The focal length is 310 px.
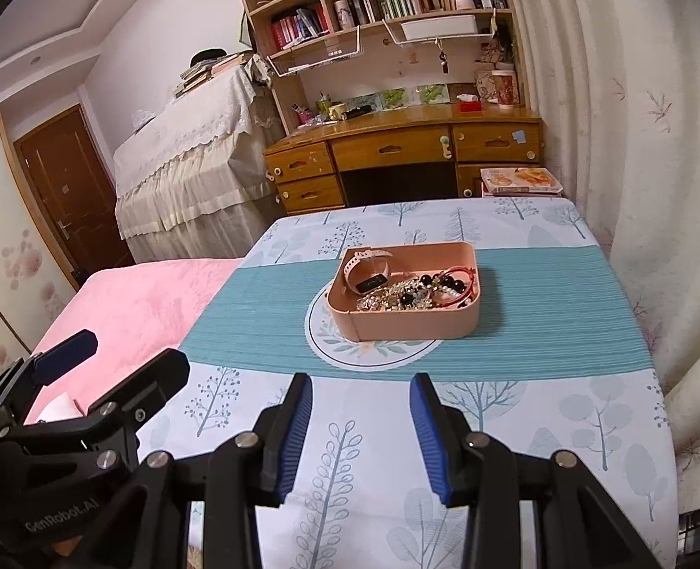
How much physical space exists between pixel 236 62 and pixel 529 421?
175.6cm

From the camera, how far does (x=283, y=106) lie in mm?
1382

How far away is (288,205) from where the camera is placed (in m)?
1.456

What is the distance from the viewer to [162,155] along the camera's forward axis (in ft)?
4.973

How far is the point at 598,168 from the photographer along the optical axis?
479 mm

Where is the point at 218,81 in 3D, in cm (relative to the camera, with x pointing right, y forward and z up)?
(-68.6, 123.2, 105.9)

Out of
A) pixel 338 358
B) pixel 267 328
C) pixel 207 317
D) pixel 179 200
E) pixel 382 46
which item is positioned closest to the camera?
pixel 338 358

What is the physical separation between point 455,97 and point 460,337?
1481mm

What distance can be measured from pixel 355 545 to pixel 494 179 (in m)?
0.961

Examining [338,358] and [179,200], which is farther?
[179,200]

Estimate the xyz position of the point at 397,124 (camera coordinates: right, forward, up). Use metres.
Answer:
(0.173, 1.044, 0.612)

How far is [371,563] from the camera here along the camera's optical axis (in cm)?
16.7

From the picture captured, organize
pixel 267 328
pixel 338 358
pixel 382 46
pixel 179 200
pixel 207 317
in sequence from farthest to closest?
1. pixel 179 200
2. pixel 382 46
3. pixel 207 317
4. pixel 267 328
5. pixel 338 358

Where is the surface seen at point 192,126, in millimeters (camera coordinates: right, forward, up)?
(-872, 1366, 882)

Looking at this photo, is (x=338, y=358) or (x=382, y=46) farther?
(x=382, y=46)

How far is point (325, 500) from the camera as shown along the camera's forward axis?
0.222 m

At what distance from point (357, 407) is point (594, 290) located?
33.3cm

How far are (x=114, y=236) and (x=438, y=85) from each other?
126.44 inches

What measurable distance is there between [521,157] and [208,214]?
1.514 m

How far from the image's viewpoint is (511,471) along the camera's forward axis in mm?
59

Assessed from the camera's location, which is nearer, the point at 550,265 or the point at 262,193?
the point at 550,265

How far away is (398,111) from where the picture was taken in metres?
1.325

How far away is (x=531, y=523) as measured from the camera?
0.500 ft
